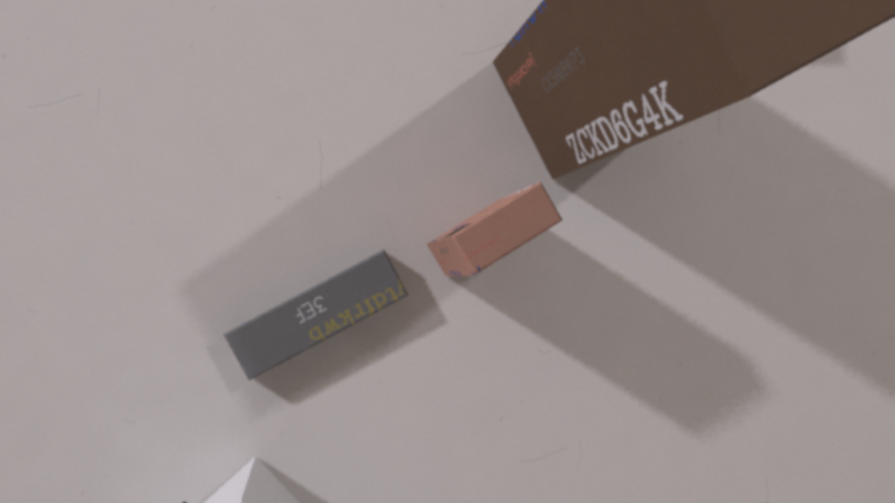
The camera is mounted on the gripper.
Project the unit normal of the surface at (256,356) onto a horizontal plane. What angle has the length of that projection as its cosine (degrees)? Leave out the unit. 90
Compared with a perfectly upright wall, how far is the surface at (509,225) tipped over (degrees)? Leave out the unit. 90
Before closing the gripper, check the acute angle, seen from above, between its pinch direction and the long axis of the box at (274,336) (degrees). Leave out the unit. 28
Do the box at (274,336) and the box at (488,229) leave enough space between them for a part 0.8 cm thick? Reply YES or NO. YES
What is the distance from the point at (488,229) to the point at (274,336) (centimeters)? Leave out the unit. 8.5
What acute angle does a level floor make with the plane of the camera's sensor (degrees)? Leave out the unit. 10
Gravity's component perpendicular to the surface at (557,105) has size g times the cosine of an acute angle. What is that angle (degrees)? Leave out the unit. 90
